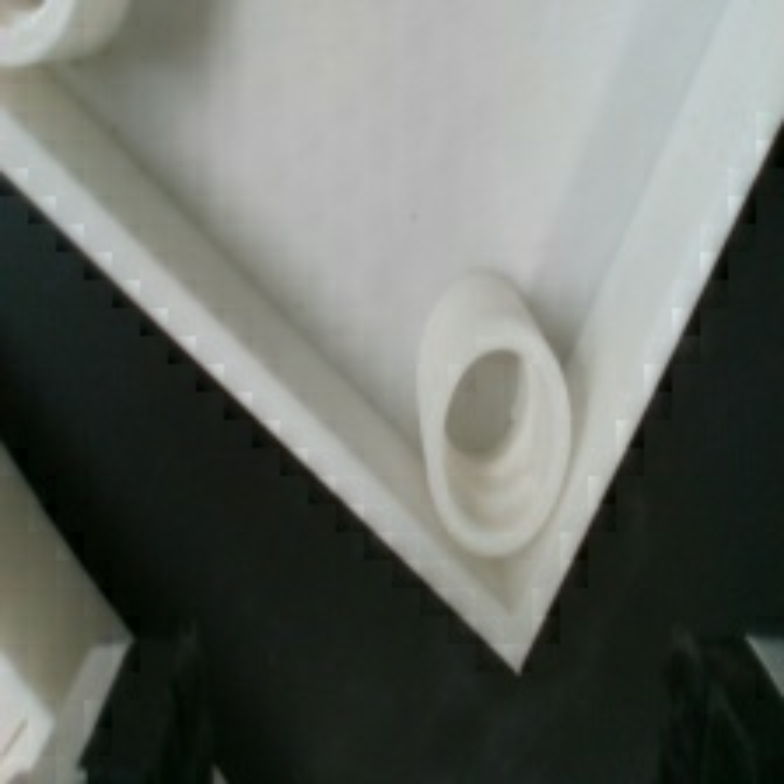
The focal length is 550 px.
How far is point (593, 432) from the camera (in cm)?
12.7
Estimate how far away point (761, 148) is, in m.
0.111
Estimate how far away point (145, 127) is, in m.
0.131
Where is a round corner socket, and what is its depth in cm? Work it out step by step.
Location: (495, 502)
Edge pixels: (421, 414), (568, 414)
Size in the image = 568 - 421 = 147 px
Physical size ≈ 3.3 cm
Distance = focal length × physical size / size in the image = 550 × 3.3 / 147 = 12.3 cm
